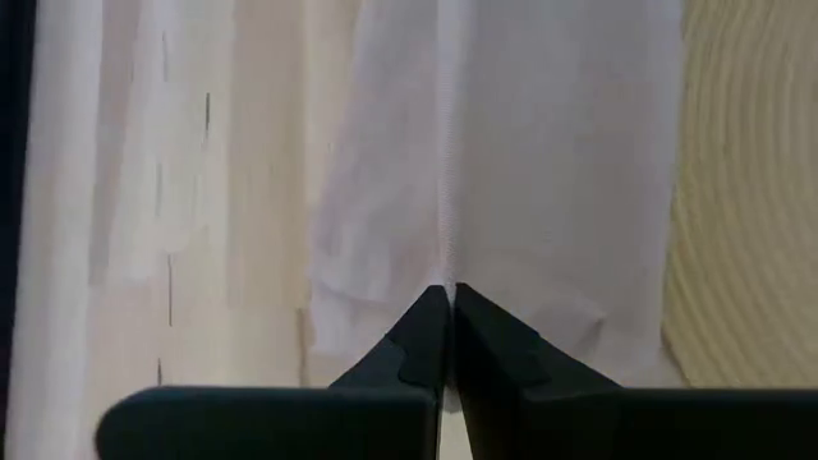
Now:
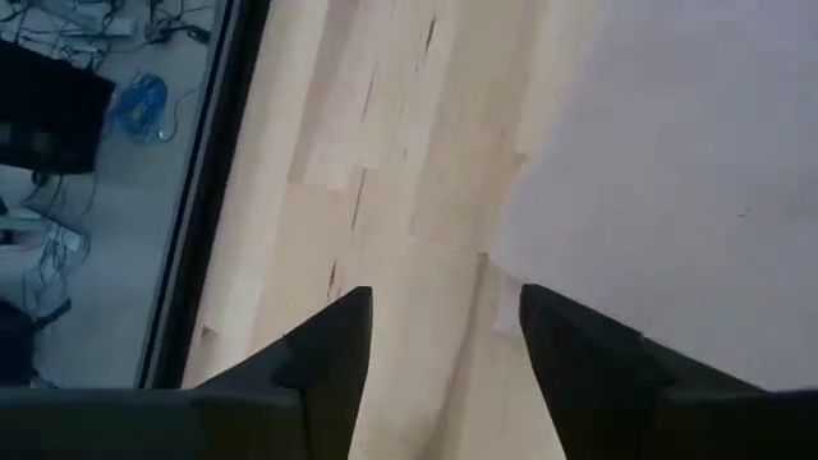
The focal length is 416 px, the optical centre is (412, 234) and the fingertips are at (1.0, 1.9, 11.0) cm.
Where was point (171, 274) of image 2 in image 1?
out of view
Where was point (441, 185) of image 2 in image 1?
[248, 253]
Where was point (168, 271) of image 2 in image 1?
out of view
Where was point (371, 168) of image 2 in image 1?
[176, 251]
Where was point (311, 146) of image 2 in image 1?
[108, 243]
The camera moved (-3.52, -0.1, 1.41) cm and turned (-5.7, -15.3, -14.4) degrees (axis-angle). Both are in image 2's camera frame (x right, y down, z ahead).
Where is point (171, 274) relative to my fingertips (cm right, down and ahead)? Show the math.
In image 1: out of view, so can't triangulate
Depth by eye ≈ 25.9 cm
Right of the camera = (x − centre x) × depth / focal length = (171 − 412) × 25.9 / 416 = -15.0 cm
Down from the camera = (y − centre y) × depth / focal length = (274 − 234) × 25.9 / 416 = 2.5 cm
From the fingertips = (right, down, depth) − fingertips = (-15.0, 2.5, 25.9) − (1.0, 1.9, 11.0) = (-16.0, 0.6, 14.9) cm
Between the fingers? no
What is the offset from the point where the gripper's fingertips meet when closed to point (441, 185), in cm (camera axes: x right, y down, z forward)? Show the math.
In image 1: (248, 253)
Lens distortion: small
With the camera's turn undone = (248, 253) rotated by (5.7, 15.3, 14.4) degrees = (371, 186)
Parallax in x = 371 − 441 = -70 px
Pixels from centre = 371 − 412 = -41 px
Depth = (focal length × move right − pixels from centre × move ahead) / parallax = (416 × (-3.52) − (-41) × 1.41) / (-70) = (-1464.32 − (-57.81)) / (-70) = -1406.51 / (-70) = 20.1 cm
Right of the camera = (x − centre x) × depth / focal length = (441 − 412) × 20.1 / 416 = 1.4 cm
Down from the camera = (y − centre y) × depth / focal length = (185 − 234) × 20.1 / 416 = -2.4 cm
From the fingertips = (right, down, depth) − fingertips = (1.4, -2.4, 20.1) − (1.0, 1.9, 11.0) = (0.4, -4.3, 9.1) cm
Between the fingers? no
